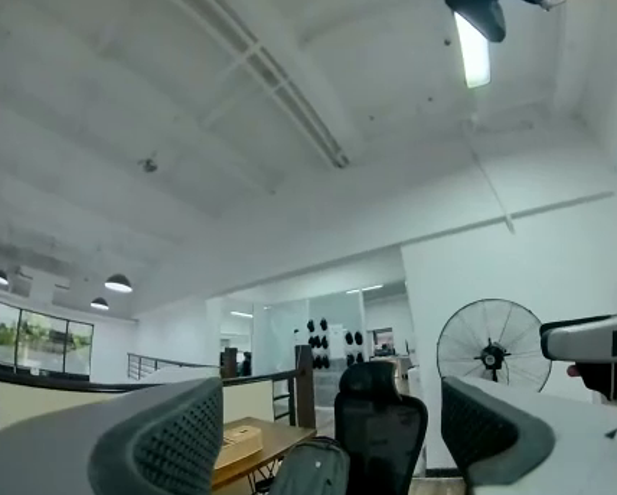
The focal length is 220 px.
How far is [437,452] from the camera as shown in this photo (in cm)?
112.0

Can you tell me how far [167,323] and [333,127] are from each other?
546.7 cm

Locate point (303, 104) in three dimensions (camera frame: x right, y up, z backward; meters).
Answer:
(-0.077, 1.424, -2.010)

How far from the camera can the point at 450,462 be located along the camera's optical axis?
102.1 centimetres

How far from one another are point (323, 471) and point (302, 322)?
398.8cm

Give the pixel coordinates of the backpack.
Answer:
(309,492)

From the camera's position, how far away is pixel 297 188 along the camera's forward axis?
308.8 centimetres

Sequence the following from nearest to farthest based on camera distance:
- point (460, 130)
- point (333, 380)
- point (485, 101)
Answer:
1. point (485, 101)
2. point (460, 130)
3. point (333, 380)

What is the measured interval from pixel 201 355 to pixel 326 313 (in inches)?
102.73

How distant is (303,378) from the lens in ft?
6.910

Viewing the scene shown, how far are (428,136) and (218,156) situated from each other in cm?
261.3

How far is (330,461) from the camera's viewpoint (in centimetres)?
68.7

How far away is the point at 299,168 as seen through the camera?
10.232ft

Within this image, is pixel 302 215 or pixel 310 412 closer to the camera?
pixel 310 412

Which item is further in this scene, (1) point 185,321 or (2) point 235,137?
(1) point 185,321

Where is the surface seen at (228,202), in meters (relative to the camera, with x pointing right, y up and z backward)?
(-1.411, 0.799, -3.790)

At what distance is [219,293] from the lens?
347.2cm

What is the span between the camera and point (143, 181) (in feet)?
9.918
